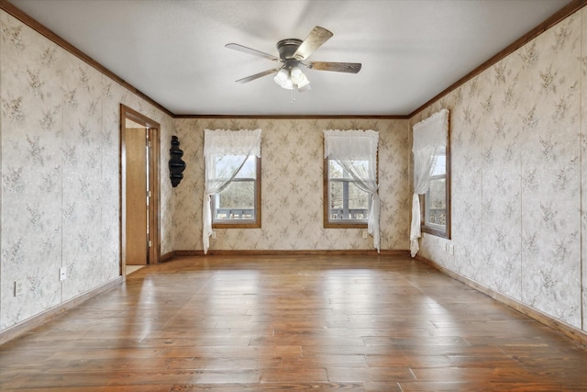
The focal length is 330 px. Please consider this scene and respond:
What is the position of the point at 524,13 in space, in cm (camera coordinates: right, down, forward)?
(182, -144, 261)

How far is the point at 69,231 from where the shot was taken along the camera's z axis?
3199 mm

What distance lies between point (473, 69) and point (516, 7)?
1.33 meters

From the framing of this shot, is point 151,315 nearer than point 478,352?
No

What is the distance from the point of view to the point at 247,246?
236 inches

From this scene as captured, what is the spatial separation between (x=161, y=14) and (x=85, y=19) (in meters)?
0.66

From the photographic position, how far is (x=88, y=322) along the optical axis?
2850 millimetres

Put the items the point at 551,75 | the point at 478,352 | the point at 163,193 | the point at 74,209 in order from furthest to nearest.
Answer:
the point at 163,193
the point at 74,209
the point at 551,75
the point at 478,352

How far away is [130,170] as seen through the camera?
5.24m

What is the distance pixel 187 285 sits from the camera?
13.1ft

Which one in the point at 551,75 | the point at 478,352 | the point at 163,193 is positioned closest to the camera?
the point at 478,352

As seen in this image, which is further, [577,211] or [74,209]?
[74,209]

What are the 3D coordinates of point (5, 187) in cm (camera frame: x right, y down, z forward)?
(-216, -6, 247)

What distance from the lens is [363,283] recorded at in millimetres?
4074

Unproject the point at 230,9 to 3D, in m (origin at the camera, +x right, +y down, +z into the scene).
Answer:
(-0.48, -1.43, 2.54)

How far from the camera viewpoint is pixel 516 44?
308 cm

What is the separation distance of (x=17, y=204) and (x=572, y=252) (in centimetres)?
428

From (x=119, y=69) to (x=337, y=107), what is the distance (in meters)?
3.19

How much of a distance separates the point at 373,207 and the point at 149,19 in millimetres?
4459

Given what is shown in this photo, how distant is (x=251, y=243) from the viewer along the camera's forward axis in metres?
6.00

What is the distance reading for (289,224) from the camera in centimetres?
597

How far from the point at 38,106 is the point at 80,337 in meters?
1.94
